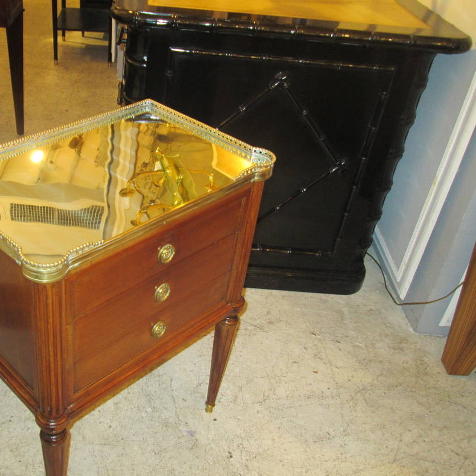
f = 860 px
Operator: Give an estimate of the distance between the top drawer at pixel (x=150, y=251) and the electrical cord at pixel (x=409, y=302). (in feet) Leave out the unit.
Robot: 3.9
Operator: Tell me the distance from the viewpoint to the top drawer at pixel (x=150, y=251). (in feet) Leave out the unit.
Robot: 5.4
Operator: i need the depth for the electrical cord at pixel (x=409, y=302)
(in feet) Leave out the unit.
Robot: 8.3
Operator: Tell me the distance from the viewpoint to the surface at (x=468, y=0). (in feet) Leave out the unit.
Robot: 7.2
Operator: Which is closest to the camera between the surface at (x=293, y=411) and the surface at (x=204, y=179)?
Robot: surface at (x=204, y=179)
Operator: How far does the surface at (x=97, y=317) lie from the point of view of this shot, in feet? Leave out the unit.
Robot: 5.4
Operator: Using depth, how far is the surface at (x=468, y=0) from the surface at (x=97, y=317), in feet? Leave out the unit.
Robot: 4.3
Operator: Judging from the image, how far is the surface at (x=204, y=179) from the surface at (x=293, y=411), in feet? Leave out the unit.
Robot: 2.5
